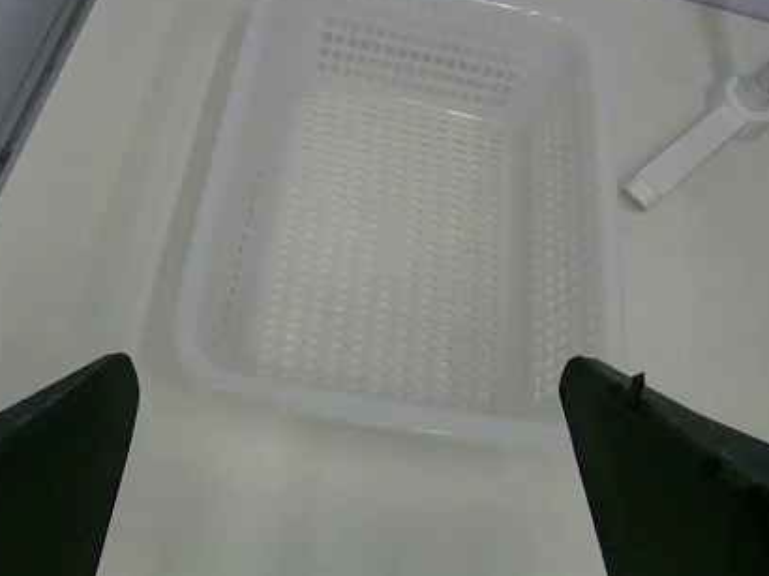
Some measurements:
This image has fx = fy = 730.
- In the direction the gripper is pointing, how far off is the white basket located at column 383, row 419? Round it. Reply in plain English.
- Moving straight along its axis, the tool tip reaches the level of the white basket located at column 383, row 419 after 12 centimetres.
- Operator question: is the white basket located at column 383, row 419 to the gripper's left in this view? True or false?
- False.
